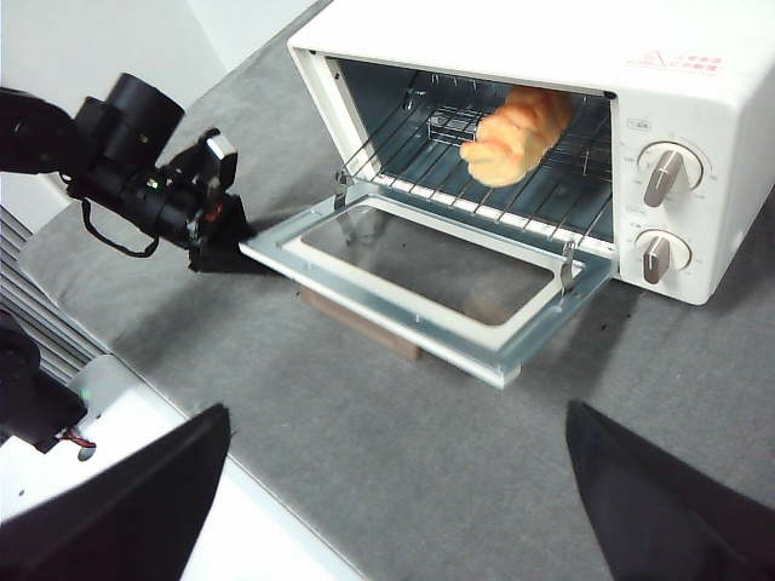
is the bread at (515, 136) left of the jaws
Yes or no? No
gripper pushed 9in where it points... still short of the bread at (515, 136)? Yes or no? Yes
